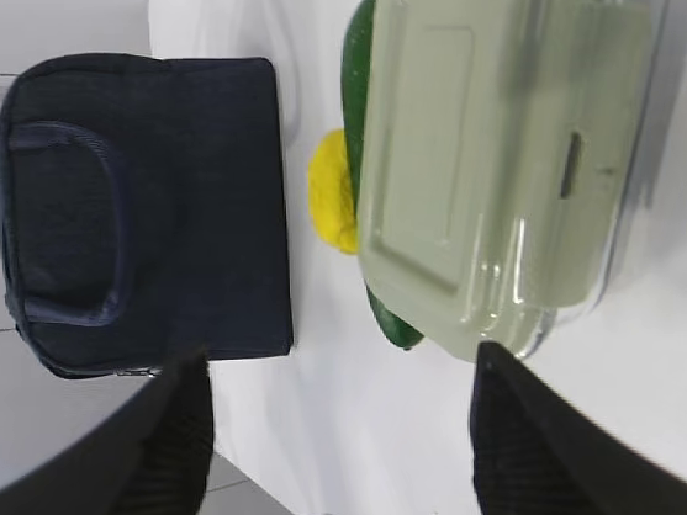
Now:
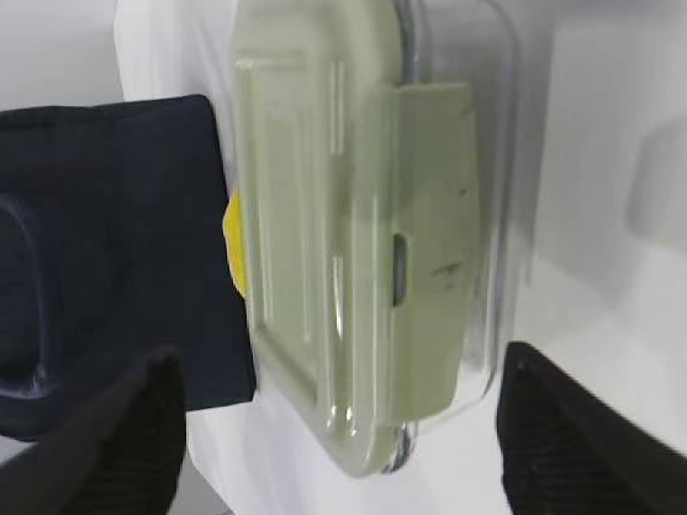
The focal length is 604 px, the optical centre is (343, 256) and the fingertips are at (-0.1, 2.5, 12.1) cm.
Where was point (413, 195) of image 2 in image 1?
[594, 99]
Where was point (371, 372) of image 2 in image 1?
[529, 258]
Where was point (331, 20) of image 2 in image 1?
out of view
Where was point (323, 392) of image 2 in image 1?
[465, 285]
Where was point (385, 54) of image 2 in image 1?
out of view
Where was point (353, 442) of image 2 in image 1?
[495, 324]
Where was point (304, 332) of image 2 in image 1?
[440, 237]
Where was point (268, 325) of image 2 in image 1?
[386, 240]
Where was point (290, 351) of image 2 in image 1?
[415, 259]
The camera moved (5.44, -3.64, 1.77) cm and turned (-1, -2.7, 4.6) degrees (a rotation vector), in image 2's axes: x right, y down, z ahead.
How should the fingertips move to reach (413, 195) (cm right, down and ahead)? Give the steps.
Same point in image 1: (594, 99)
Lens distortion: small
Corrected for the turn = (594, 99) rotated by (1, 2.7, -4.6) degrees = (615, 63)
Parallax in x = 615 - 413 = 202 px
Pixels from centre = 615 - 343 = 272 px
Depth = (focal length * move right - pixels from centre * move ahead) / parallax = (604 * 5.44 - 272 * 1.77) / 202 = (3285.76 - 481.44) / 202 = 2804.32 / 202 = 13.9 cm
Right of the camera = (x - centre x) * depth / focal length = (413 - 343) * 13.9 / 604 = 1.6 cm
Down from the camera = (y - centre y) * depth / focal length = (195 - 256) * 13.9 / 604 = -1.4 cm
Offset = (right, down, depth) - fingertips = (1.6, -1.4, 13.9) - (-0.1, 2.5, 12.1) = (1.7, -3.9, 1.8) cm
Between the fingers? no
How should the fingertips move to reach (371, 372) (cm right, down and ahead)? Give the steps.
Same point in image 1: (529, 258)
Lens distortion: small
Corrected for the turn = (529, 258) rotated by (1, 2.7, -4.6) degrees = (560, 231)
Parallax in x = 560 - 371 = 189 px
Pixels from centre = 560 - 343 = 217 px
Depth = (focal length * move right - pixels from centre * move ahead) / parallax = (604 * 5.44 - 217 * 1.77) / 189 = (3285.76 - 384.09) / 189 = 2901.67 / 189 = 15.4 cm
Right of the camera = (x - centre x) * depth / focal length = (371 - 343) * 15.4 / 604 = 0.7 cm
Down from the camera = (y - centre y) * depth / focal length = (372 - 256) * 15.4 / 604 = 3.0 cm
Offset = (right, down, depth) - fingertips = (0.7, 3.0, 15.4) - (-0.1, 2.5, 12.1) = (0.8, 0.5, 3.3) cm
Between the fingers? no
